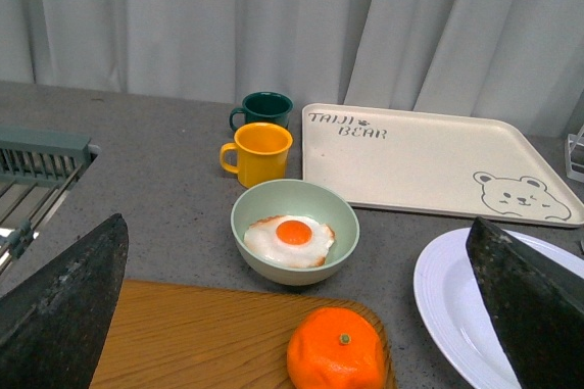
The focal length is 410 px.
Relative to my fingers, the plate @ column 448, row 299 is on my right.
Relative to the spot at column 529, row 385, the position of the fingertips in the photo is higher.
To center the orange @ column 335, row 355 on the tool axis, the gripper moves 4.7 cm right and 20.6 cm down.
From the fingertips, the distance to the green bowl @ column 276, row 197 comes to 37.8 cm.
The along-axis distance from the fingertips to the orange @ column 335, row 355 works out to 10.3 cm.
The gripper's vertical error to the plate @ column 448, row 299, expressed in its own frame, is 25.2 cm down.
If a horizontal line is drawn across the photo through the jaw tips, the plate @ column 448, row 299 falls below it.
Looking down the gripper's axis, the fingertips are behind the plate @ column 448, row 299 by 19.1 cm.
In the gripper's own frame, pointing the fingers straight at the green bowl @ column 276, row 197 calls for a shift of 1.3 cm right and 21.5 cm down.
